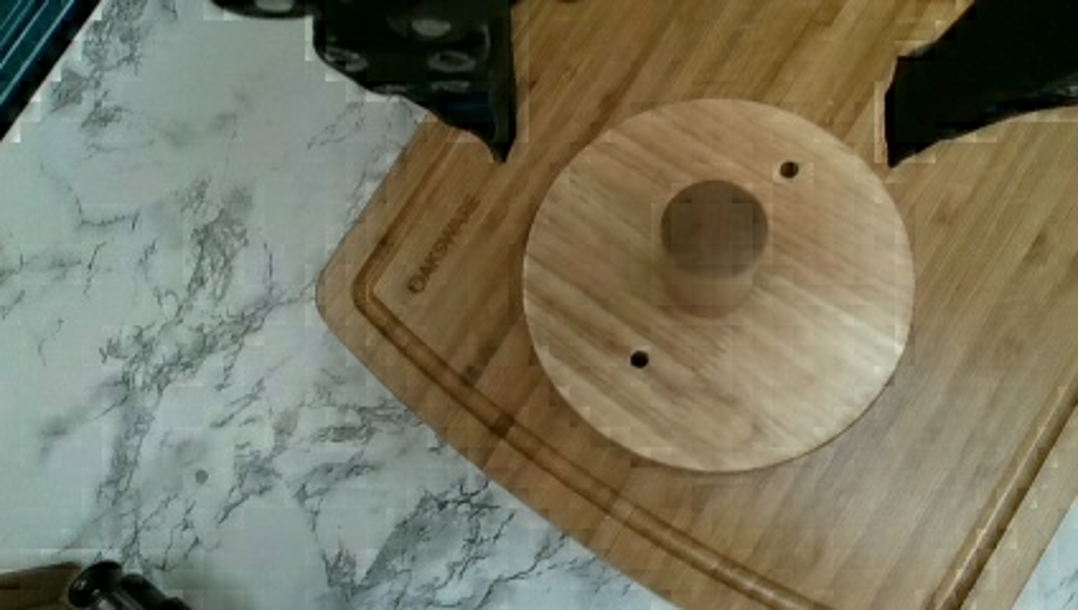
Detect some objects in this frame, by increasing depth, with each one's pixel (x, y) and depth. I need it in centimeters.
- round wooden lid: [715, 285], 23.5 cm
- wooden cutting board: [952, 489], 28.9 cm
- black plastic part: [34, 34], 42.1 cm

